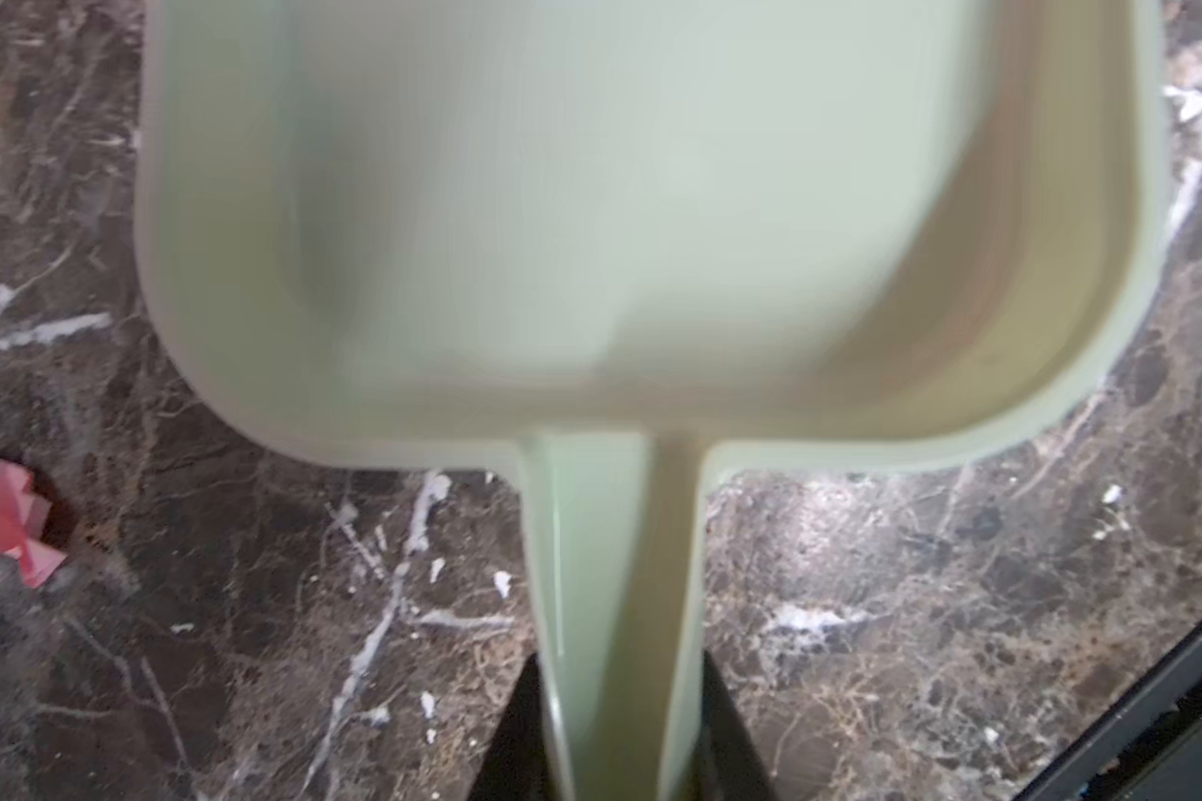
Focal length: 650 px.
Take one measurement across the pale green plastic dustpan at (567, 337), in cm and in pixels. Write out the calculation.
Actual size ≈ 10.8 cm
Opposite edges: (161, 337), (1131, 337)
Size in the image = 1131 − 161 = 970 px
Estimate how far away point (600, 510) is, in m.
0.077
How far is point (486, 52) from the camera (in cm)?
10.2
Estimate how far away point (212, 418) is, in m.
0.220
